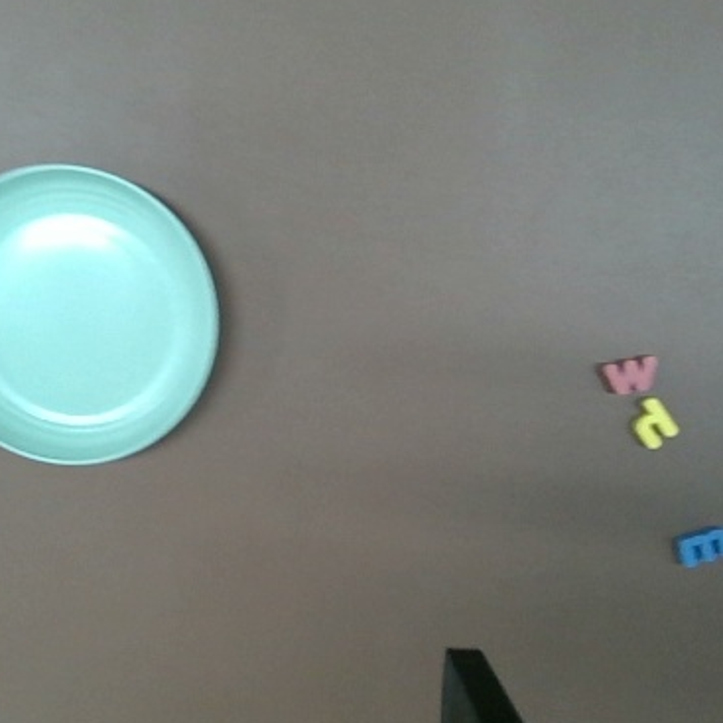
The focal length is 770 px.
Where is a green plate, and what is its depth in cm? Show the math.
Pixel: (64, 316)
Edges: (12, 449), (120, 178)
Span in the image = sqrt((120 - 12)^2 + (449 - 178)^2) = 292 px
Real span: about 19.8 cm
Distance from the camera = focal length * real span / span in the image = 770 * 19.8 / 292 = 52.2 cm
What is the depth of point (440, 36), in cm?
49.5
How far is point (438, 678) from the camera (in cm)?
59.3
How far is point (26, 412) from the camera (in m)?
0.538
